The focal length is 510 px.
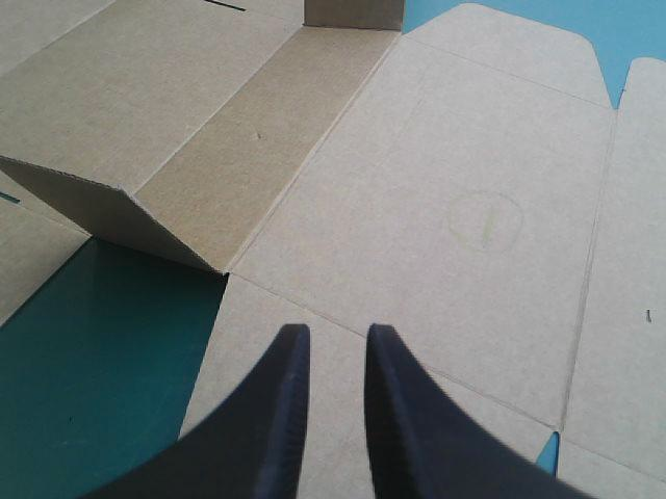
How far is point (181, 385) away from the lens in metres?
0.26

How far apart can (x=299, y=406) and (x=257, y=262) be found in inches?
8.09

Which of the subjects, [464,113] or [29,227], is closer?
[29,227]

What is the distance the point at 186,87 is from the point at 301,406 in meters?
0.36

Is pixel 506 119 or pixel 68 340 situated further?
pixel 506 119

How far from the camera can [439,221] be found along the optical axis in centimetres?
32.5

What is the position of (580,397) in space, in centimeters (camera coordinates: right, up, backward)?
(12.2, -8.5, -25.6)

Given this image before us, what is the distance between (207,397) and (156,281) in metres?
0.08

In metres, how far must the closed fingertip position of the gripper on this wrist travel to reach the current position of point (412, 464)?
0.06

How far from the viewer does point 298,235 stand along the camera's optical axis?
0.31m

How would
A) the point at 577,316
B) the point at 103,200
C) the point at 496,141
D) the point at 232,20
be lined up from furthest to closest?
the point at 232,20
the point at 496,141
the point at 577,316
the point at 103,200

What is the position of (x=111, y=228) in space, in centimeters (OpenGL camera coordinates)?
(-11.7, -0.1, -27.6)

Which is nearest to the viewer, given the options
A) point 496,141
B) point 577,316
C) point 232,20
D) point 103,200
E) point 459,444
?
point 459,444

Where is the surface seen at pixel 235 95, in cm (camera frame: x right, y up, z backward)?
(-7.6, 10.4, -40.9)

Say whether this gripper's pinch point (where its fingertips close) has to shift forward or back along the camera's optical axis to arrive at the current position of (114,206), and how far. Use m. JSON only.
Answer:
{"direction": "forward", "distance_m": 0.108}

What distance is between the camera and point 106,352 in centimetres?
26.6

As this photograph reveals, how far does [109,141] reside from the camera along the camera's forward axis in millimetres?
373

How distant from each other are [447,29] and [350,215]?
9.85 inches

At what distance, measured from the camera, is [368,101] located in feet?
1.33

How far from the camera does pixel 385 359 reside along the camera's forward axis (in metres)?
0.10

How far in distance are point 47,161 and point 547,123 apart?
36.5 centimetres

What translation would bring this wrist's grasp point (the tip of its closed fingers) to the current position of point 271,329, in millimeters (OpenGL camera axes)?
(-34, -23, -150)

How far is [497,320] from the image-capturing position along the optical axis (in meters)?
0.28

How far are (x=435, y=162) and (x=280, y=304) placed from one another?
15.5 cm

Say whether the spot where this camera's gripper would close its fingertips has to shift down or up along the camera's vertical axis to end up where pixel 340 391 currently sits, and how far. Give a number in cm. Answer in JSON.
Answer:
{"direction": "down", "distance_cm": 4.9}

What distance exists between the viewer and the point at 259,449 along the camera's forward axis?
0.07 metres

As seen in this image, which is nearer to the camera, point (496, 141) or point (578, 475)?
point (578, 475)
